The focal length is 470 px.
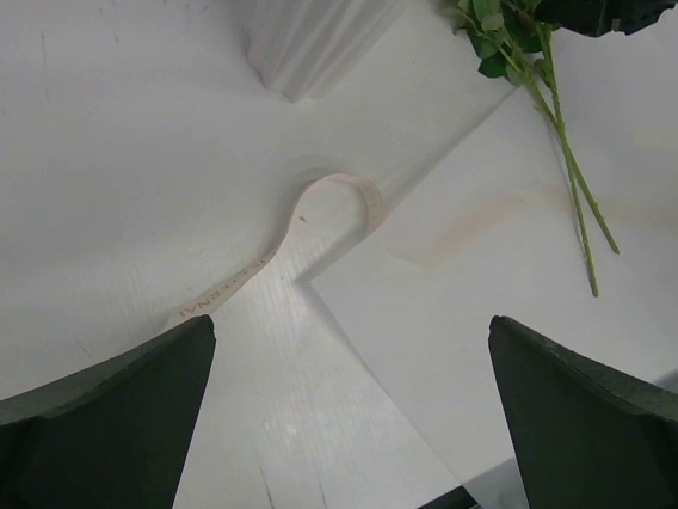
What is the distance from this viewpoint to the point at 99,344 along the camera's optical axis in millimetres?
320

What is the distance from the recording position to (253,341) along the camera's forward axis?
357mm

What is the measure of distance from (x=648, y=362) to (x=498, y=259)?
9.61 inches

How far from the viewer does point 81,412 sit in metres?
0.080

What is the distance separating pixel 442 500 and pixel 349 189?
0.290 metres

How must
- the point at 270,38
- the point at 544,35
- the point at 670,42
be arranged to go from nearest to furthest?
the point at 270,38 → the point at 544,35 → the point at 670,42

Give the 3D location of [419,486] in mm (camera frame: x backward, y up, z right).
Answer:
(-404, -206, 72)

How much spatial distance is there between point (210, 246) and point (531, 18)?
368mm

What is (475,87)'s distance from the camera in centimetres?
44.7

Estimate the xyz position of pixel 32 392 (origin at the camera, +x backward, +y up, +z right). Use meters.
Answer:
(-0.088, -0.026, -0.057)

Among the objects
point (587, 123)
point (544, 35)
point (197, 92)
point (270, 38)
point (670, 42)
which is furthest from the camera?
point (670, 42)

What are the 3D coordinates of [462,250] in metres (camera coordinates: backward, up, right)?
(-0.430, 0.004, 0.114)

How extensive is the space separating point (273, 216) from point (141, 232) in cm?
9.6

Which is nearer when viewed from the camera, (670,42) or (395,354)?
(395,354)

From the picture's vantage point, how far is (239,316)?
0.354m

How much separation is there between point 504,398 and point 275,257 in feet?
0.841

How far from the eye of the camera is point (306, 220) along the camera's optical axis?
378mm

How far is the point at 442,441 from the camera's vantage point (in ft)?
1.359

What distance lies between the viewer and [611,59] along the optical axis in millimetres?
516

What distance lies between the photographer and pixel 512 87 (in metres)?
0.463

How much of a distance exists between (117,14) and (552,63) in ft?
1.288

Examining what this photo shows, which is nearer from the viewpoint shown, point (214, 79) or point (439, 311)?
point (214, 79)

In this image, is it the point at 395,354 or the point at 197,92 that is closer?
the point at 197,92
